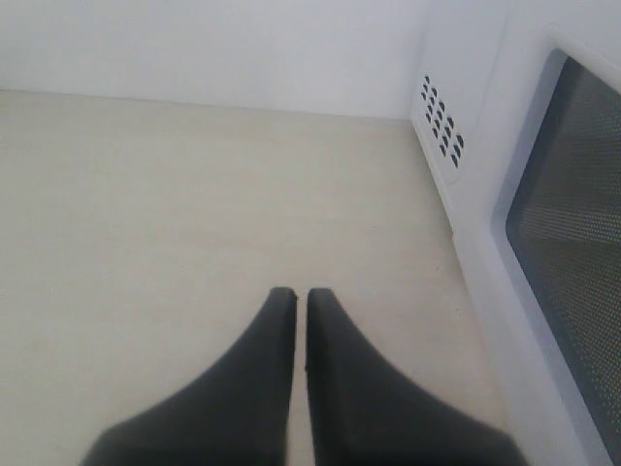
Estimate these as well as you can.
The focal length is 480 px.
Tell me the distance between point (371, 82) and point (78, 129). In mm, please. The distance is about 373 millimeters.
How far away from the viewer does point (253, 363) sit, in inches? Maybe 3.1 inches.
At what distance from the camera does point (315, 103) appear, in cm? Estimated at 64.9 centimeters.
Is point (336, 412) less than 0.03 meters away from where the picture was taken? no
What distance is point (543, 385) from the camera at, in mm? Looks like 254 millimeters.
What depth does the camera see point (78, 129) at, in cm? I'd say 59.1 centimeters.
